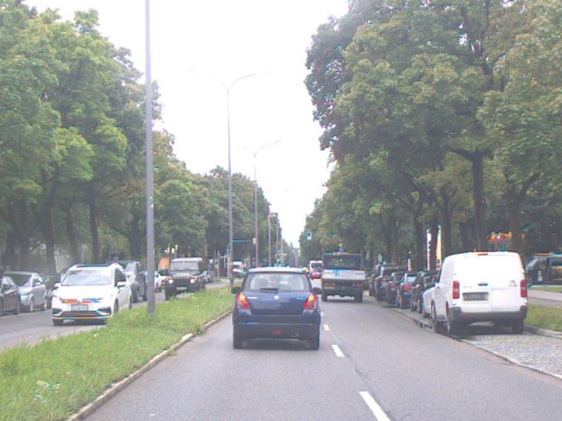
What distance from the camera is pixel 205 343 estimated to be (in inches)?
939

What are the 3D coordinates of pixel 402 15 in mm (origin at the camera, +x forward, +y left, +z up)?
(36984, -3799, 5814)

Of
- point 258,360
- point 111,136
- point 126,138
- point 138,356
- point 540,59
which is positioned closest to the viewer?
point 138,356

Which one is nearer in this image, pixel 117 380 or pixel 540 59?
pixel 117 380

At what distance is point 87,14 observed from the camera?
58.9m

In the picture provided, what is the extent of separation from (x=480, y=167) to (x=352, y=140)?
531 cm

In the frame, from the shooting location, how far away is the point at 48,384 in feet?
37.1

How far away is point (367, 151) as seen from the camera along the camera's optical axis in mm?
44460

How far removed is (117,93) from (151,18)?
36.4 metres

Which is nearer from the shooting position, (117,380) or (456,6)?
(117,380)

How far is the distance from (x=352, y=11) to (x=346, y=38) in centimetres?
380

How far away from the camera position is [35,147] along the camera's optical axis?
46.0m

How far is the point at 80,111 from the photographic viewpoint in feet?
187

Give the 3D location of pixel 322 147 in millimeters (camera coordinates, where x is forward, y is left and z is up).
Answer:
(44616, -1577, 2270)

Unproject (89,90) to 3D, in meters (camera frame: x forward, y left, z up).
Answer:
(60.34, 9.83, 5.89)

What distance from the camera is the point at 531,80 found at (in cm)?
2903

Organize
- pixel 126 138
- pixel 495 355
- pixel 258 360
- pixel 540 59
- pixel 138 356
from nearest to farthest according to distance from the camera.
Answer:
pixel 138 356 < pixel 258 360 < pixel 495 355 < pixel 540 59 < pixel 126 138

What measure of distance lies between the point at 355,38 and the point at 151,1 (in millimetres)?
10485

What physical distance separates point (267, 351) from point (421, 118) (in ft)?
64.7

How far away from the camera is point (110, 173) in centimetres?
7305

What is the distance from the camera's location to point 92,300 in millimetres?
33105

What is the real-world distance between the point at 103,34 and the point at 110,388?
156ft
